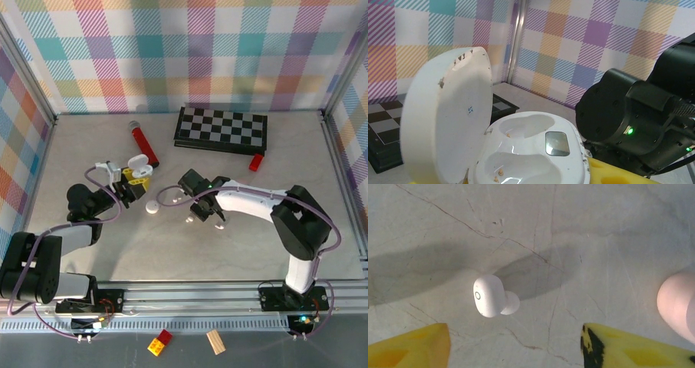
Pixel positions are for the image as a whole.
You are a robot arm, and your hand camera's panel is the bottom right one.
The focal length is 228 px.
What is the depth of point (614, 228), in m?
0.14
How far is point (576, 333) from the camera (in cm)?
14.7
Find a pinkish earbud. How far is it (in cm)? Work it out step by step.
Location: (680, 307)
Opposite edges: (678, 273), (678, 333)
Apparent size = 333 - 273 = 60 px
Real size ≈ 4.1 cm
Depth = focal length · real size / apparent size = 228 · 4.1 / 60 = 15.6 cm
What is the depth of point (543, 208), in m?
0.12
